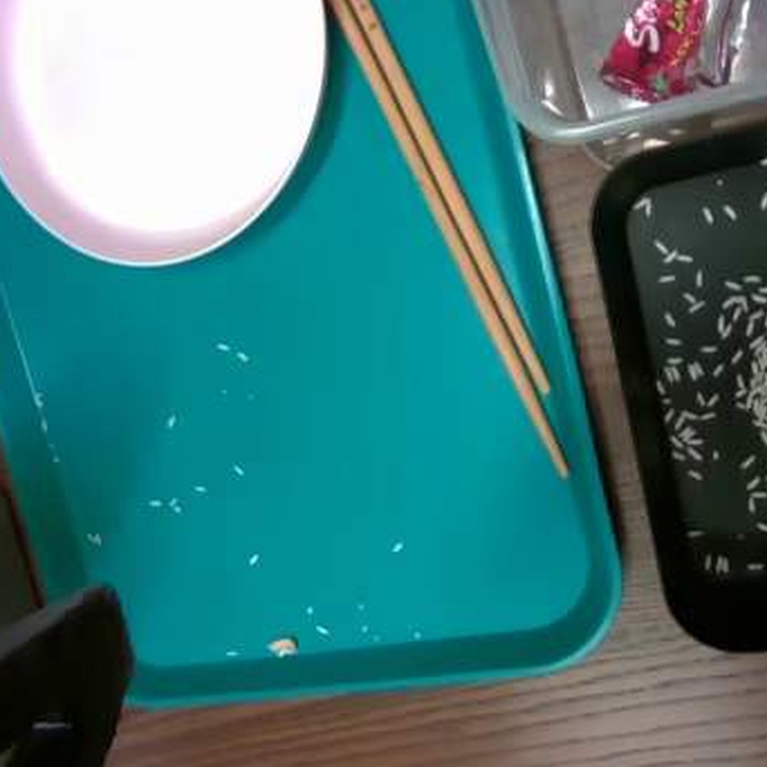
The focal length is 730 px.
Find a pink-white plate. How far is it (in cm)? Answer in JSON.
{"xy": [146, 61], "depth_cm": 33.4}
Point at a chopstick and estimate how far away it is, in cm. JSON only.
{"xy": [400, 117], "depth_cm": 30.4}
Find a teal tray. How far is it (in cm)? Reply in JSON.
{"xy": [400, 543], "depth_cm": 33.9}
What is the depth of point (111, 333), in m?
0.36
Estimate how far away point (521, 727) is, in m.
0.34
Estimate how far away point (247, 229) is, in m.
0.34
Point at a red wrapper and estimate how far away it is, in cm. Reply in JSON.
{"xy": [680, 41], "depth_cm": 26.0}
